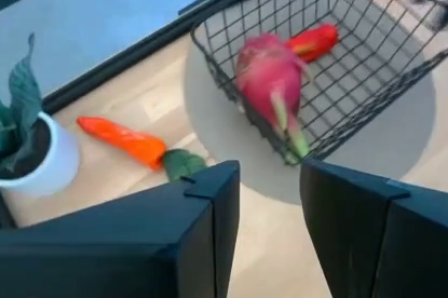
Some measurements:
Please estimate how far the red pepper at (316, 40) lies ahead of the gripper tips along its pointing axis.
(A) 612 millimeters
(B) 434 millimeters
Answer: B
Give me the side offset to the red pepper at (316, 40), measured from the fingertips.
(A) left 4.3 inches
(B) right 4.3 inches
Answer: B
